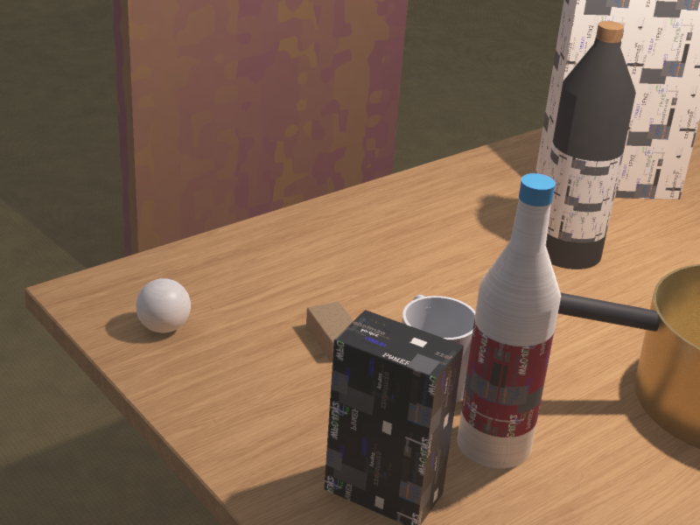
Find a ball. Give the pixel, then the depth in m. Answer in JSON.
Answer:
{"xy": [163, 305], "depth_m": 1.242}

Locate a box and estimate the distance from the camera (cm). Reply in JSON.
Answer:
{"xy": [391, 416], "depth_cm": 99.3}

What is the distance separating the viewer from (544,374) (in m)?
1.083

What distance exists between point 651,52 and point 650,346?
49.7 centimetres

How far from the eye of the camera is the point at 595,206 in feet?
4.610

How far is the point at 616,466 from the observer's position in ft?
3.720

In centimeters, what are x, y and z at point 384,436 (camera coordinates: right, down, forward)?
(3.1, 15.5, 100.8)

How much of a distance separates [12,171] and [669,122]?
187.2cm

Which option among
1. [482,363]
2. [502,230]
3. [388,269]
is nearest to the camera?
[482,363]

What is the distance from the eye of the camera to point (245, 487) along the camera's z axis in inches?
42.35

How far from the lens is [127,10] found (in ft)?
6.752

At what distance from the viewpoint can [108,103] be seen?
329.6 cm

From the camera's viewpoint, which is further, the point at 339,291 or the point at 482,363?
the point at 339,291

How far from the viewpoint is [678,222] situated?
62.05 inches

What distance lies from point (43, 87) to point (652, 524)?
8.854ft

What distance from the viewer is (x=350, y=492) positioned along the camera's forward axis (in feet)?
3.486

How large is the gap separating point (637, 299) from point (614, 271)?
0.065m

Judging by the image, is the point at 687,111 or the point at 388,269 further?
the point at 687,111

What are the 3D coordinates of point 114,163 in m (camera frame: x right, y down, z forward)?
(-0.621, -0.262, 2.981)
